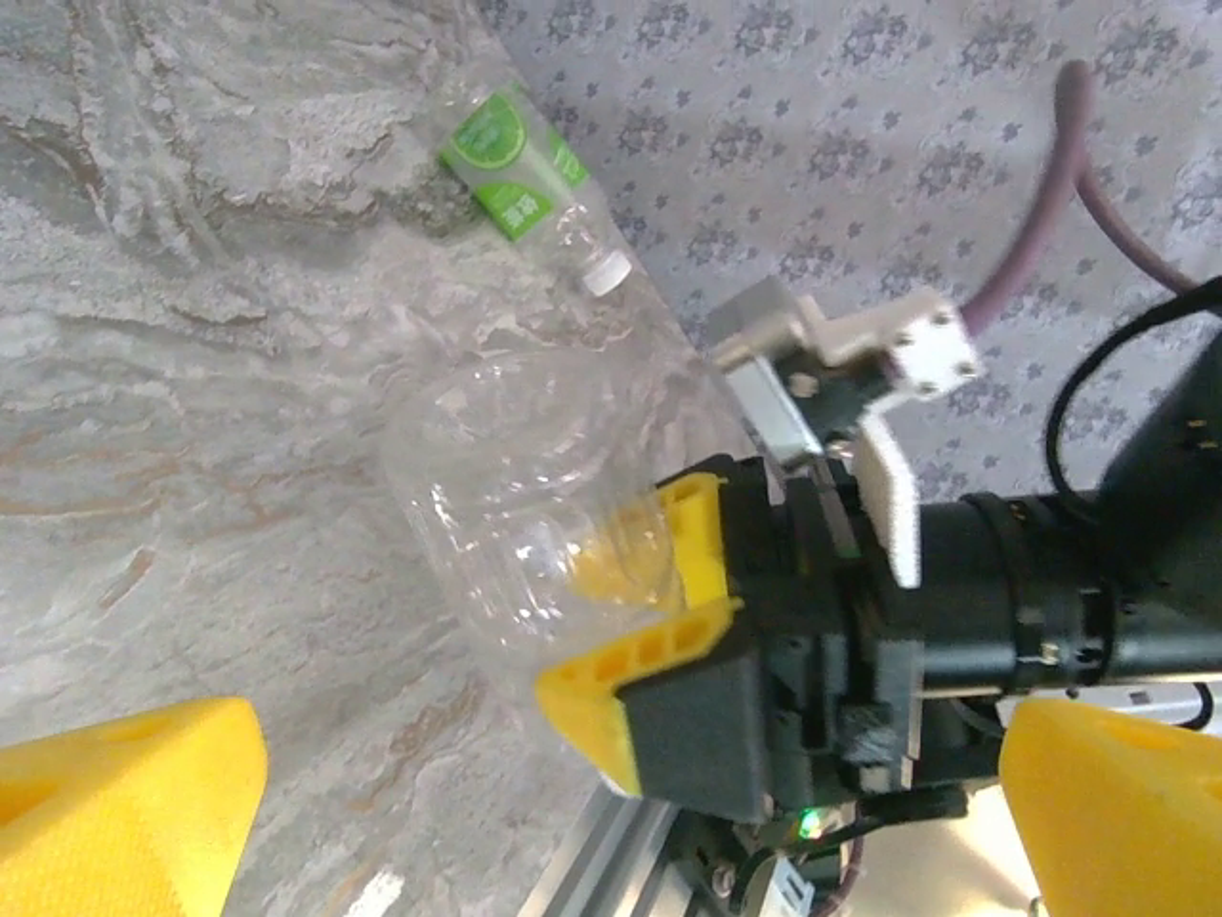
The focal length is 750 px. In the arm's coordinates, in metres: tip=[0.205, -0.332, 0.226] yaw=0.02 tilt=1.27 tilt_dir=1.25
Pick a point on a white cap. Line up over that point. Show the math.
White cap: at (613, 268)
Where the gripper would land: (89, 909)
Gap right in the picture ≈ 0.150 m
Gap up in the picture ≈ 0.383 m
Picture right, in the arm's axes = (cos(yaw), sin(yaw)) = (cos(0.02), sin(0.02)) = (1.000, 0.020)
Picture up, in the arm's axes = (-sin(yaw), cos(yaw)) = (-0.020, 1.000)
Move = gap right × picture right + gap up × picture up = 0.150 × (1.000, 0.020) + 0.383 × (-0.020, 1.000) = (0.142, 0.386) m
Target = tip + move = (0.205, -0.332) + (0.142, 0.386) = (0.347, 0.054) m
Distance to move = √(0.142² + 0.386²) = 0.411 m
Lined up already (within 0.02 m)? 0.411 ≥ 0.02, so no
